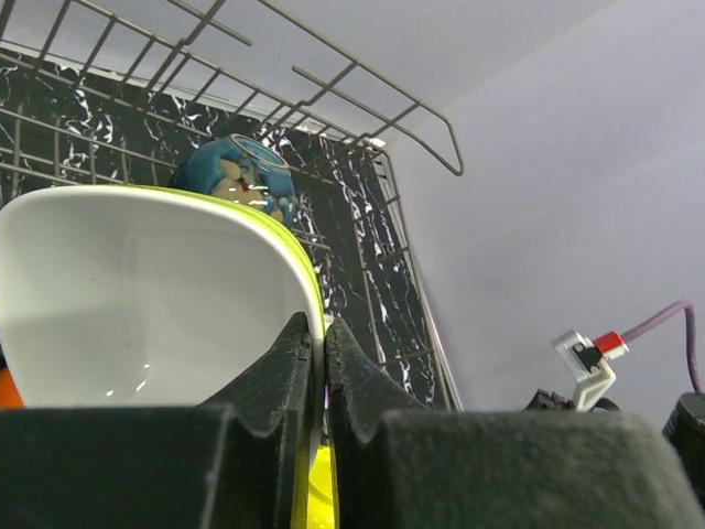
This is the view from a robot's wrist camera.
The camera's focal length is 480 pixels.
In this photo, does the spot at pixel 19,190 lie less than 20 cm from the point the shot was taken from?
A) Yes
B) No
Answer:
B
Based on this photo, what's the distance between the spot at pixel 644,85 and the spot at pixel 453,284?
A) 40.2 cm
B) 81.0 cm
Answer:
A
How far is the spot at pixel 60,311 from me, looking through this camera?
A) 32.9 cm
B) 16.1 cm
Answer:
B
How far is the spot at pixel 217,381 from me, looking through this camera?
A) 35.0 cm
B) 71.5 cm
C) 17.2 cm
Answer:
C
